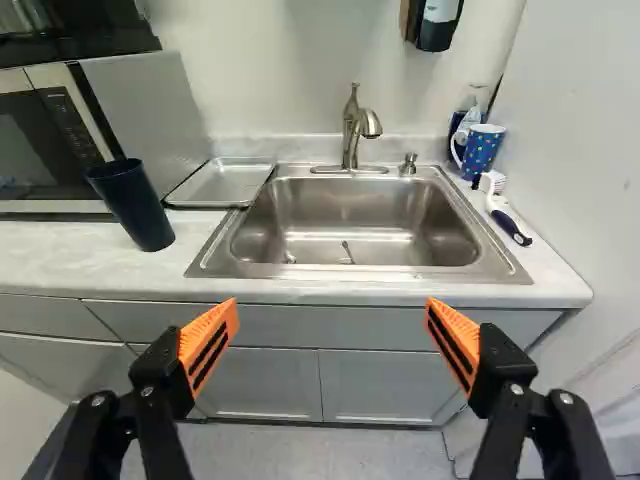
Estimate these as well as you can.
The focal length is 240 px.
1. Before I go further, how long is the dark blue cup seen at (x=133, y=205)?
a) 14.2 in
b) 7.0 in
b
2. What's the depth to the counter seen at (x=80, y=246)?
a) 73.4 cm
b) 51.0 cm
b
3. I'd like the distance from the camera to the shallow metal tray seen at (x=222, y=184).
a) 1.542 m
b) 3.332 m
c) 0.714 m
c
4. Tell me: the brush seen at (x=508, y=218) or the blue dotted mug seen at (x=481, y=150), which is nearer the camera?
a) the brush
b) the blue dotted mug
a
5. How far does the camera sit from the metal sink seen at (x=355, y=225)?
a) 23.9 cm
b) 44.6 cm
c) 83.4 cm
c
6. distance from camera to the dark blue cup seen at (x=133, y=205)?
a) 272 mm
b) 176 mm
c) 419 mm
c
